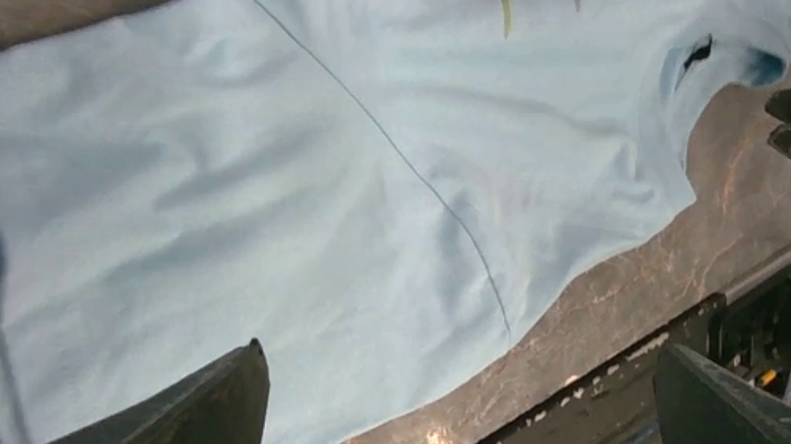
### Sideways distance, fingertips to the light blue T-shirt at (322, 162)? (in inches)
2.1 inches left

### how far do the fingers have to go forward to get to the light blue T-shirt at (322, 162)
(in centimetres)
11.6 centimetres

